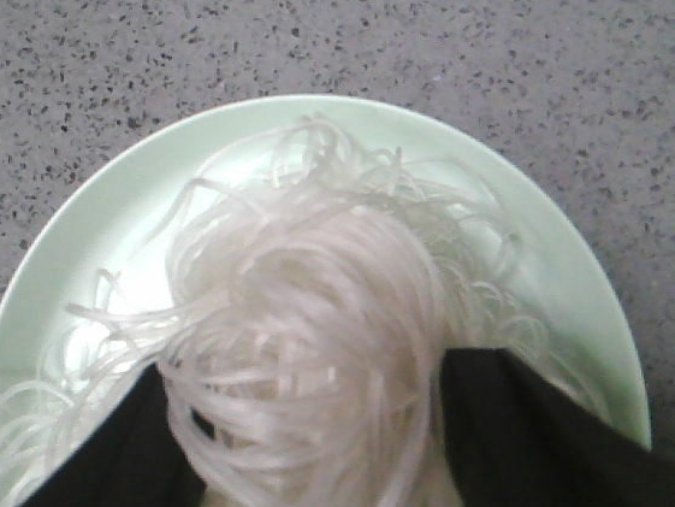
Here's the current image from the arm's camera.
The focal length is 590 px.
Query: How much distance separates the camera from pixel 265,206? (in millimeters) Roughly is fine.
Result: 156 millimeters
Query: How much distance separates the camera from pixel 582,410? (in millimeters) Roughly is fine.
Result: 86 millimeters
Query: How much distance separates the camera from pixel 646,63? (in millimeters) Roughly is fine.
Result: 199 millimeters
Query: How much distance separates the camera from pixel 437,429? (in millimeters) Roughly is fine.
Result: 110 millimeters
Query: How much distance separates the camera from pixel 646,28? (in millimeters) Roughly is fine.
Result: 201 millimeters
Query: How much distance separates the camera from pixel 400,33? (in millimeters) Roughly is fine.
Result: 200 millimeters
